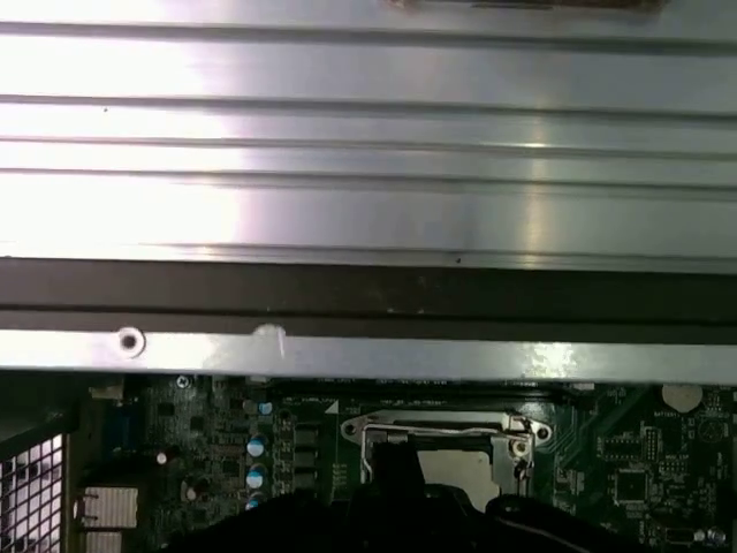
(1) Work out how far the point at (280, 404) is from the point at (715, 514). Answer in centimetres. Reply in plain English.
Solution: About 22.5 centimetres.
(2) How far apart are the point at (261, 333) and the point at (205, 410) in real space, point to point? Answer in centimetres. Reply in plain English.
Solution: Around 17.2 centimetres, point to point.
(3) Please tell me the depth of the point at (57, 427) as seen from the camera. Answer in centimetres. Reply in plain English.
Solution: The point at (57, 427) sits about 18.2 centimetres away.
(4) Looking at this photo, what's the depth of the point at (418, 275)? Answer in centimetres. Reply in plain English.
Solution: 7.4 centimetres.
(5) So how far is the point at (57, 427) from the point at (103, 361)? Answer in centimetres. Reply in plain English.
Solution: My estimate is 14.1 centimetres.
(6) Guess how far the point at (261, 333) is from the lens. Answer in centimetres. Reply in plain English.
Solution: Looks like 7.5 centimetres.
